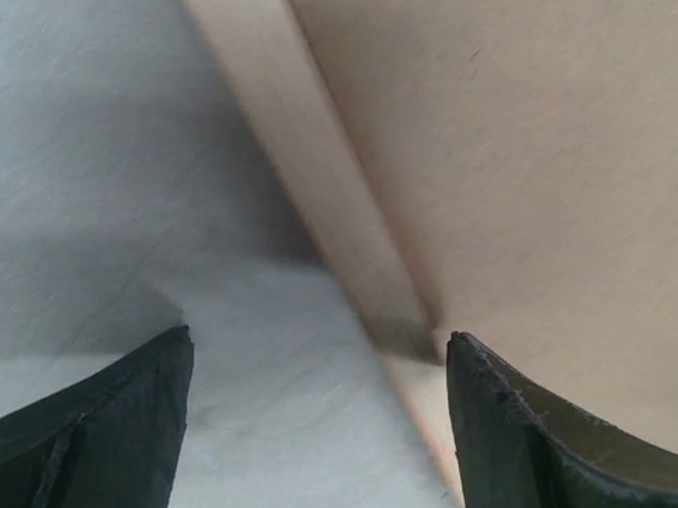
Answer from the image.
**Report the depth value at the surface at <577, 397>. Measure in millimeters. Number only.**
212

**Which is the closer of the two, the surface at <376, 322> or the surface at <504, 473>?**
surface at <504, 473>

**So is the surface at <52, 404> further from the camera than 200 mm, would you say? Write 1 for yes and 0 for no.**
0

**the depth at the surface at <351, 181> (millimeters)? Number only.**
133

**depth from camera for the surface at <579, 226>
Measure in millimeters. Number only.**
163

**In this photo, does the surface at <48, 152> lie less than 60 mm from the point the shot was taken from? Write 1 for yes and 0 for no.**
0

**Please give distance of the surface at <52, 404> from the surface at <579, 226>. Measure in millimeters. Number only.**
133

